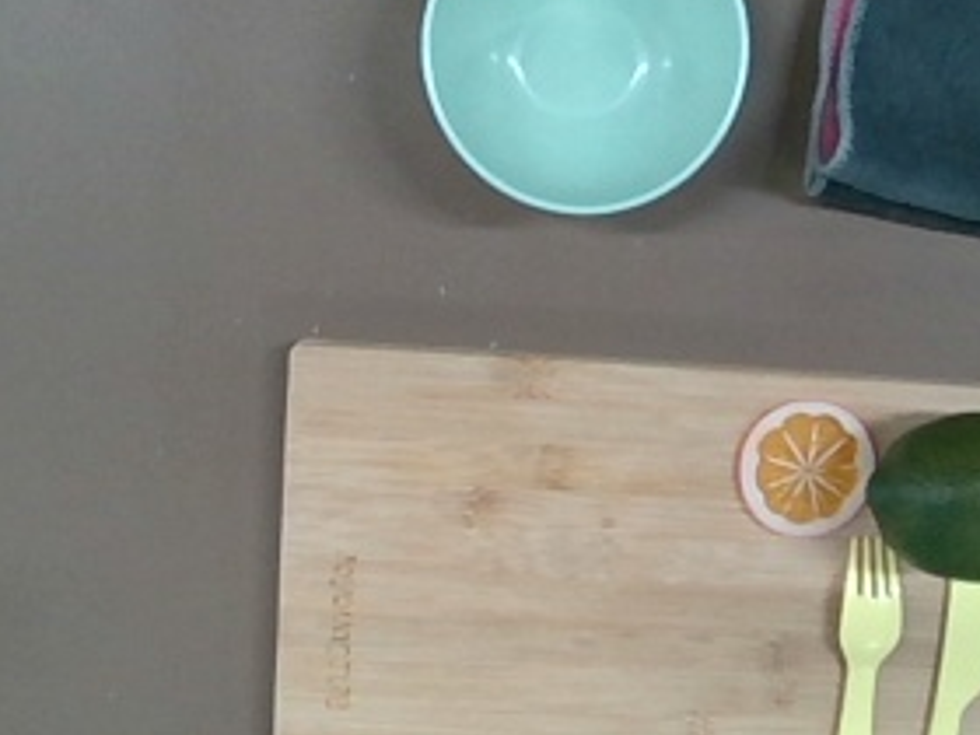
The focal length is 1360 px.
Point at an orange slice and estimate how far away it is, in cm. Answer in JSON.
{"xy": [806, 453], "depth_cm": 56.2}
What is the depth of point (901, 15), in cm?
52.9
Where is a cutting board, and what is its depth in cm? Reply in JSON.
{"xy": [558, 677], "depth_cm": 57.6}
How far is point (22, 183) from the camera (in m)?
0.55
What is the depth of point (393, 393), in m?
0.56
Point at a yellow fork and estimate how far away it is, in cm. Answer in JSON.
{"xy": [869, 635], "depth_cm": 57.0}
